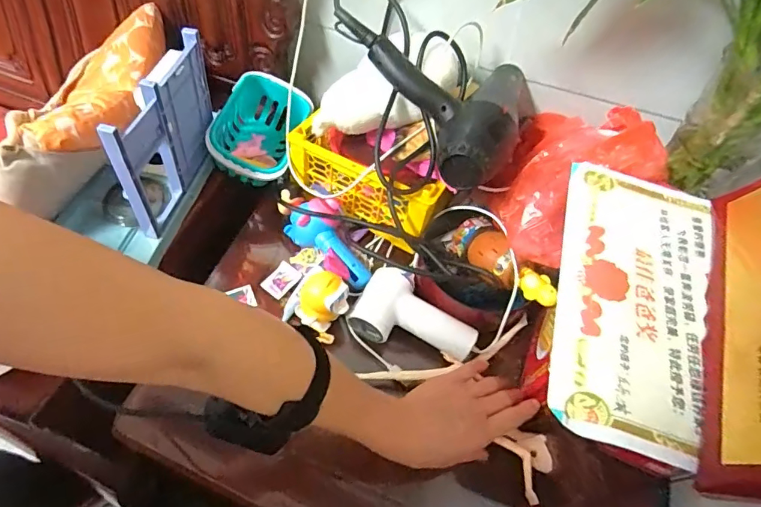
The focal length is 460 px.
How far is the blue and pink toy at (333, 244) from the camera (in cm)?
63.2
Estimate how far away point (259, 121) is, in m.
0.654
